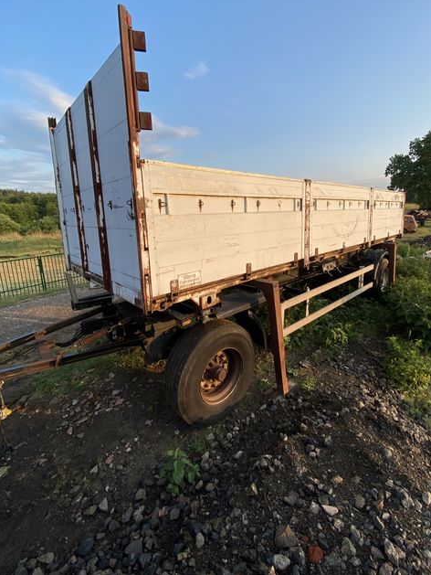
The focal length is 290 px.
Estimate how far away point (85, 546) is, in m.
2.11
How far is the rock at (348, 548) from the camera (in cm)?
199.8
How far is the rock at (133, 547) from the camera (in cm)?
207.2
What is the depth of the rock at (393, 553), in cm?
197.1
